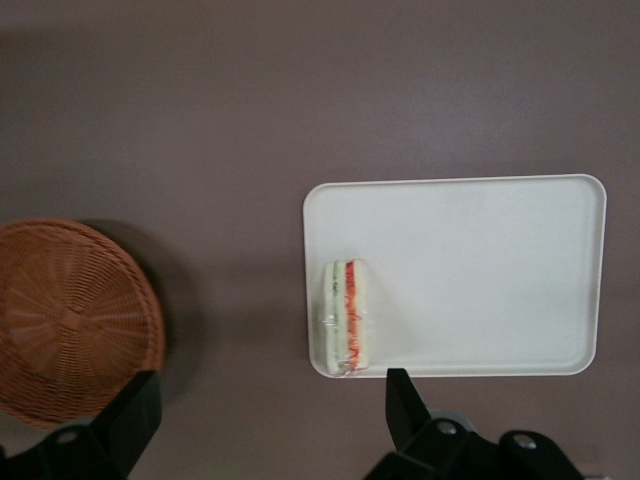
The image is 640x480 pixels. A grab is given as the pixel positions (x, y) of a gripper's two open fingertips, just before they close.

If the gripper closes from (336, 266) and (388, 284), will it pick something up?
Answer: No

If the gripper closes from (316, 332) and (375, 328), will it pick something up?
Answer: Yes

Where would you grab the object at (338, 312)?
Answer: [[317, 327], [373, 324]]

